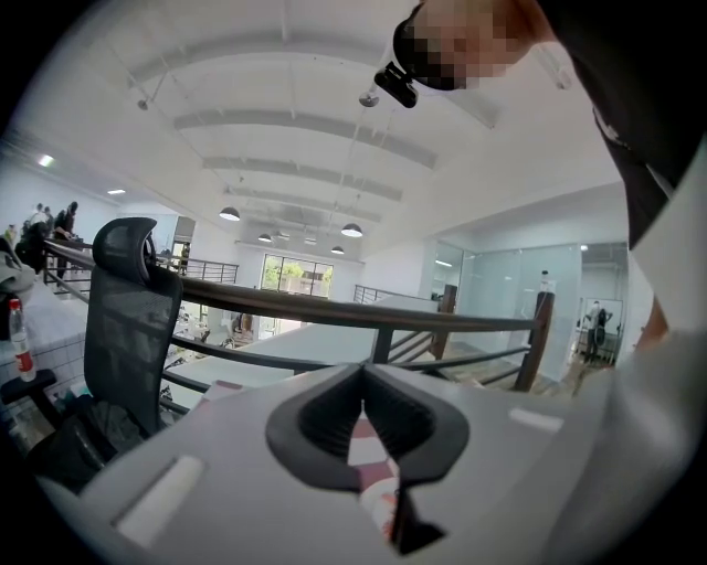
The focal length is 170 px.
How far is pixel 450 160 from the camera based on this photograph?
244.9 cm

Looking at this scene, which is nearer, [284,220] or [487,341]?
[487,341]

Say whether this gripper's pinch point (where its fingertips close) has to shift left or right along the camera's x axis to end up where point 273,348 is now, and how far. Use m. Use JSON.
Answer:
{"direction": "left", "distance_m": 1.013}

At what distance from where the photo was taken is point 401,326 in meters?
0.572

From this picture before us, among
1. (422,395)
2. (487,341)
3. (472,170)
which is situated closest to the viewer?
(422,395)

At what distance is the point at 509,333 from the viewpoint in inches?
98.63

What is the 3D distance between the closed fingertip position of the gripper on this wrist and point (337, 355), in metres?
1.990

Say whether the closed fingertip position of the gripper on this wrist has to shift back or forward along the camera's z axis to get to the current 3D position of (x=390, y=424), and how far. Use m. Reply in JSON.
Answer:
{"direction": "back", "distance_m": 0.039}

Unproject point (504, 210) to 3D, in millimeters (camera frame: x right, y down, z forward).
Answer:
(1813, -896, 1575)

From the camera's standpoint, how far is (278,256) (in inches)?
212.50

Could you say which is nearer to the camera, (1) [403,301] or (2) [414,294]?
(1) [403,301]

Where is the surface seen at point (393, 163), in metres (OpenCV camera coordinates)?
(0.746, -2.463, 2.993)

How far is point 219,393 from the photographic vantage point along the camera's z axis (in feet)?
1.071

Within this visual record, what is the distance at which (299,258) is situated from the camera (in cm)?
555.4

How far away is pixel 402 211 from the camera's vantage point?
13.236 feet

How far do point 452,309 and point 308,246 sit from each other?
4898 millimetres

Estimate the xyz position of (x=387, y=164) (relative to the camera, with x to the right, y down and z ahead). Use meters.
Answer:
(0.618, -2.478, 3.060)

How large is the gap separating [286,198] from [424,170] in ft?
12.337

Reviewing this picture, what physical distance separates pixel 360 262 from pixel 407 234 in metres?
2.504

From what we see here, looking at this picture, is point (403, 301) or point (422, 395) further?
point (403, 301)

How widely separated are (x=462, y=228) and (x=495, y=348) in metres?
2.492

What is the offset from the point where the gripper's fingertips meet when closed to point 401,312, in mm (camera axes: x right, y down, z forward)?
(148, 56, 468)

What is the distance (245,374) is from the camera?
150.8 centimetres

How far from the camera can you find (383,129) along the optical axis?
2259 millimetres

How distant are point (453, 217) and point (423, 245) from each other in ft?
3.403

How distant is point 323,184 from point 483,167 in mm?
3490

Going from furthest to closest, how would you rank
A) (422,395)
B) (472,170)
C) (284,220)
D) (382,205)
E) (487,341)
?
(284,220)
(382,205)
(487,341)
(472,170)
(422,395)
